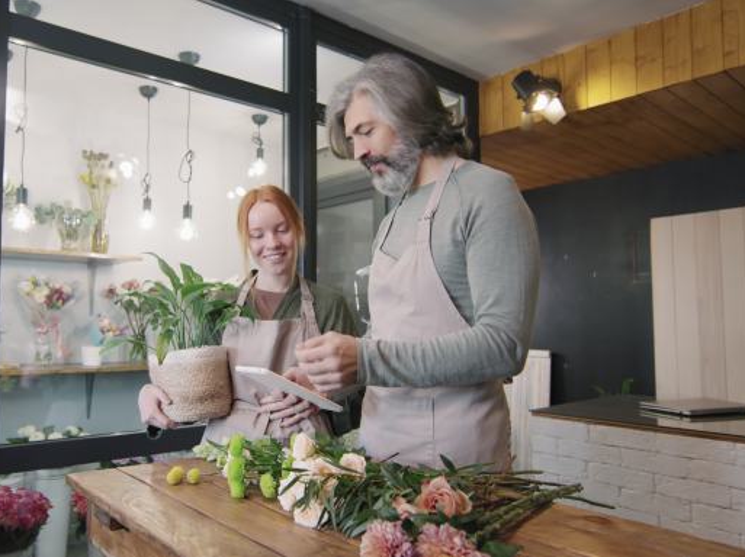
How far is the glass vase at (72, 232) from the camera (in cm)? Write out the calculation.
Edge pixels: (70, 208), (70, 251)
Real size ≈ 17.5 cm
Apparent size = 251 − 208 = 43 px
Focal length ≈ 620 px
Depth = focal length × real size / apparent size = 620 × 17.5 / 43 = 252.3 cm
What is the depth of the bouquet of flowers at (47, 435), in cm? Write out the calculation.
Edge pixels: (6, 439), (89, 433)
Real size ≈ 30.9 cm
Apparent size = √((89 − 6)² + (439 − 433)²) = 83 px
Depth = focal length × real size / apparent size = 620 × 30.9 / 83 = 230.8 cm
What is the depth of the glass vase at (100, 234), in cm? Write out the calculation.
Edge pixels: (100, 219), (99, 253)
Real size ≈ 14.5 cm
Apparent size = √((100 − 99)² + (253 − 219)²) = 34 px
Depth = focal length × real size / apparent size = 620 × 14.5 / 34 = 264.4 cm
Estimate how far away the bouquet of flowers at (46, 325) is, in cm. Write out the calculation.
Edge pixels: (38, 276), (57, 363)
Real size ≈ 34.6 cm
Apparent size = √((57 − 38)² + (363 − 276)²) = 89 px
Depth = focal length × real size / apparent size = 620 × 34.6 / 89 = 241.0 cm
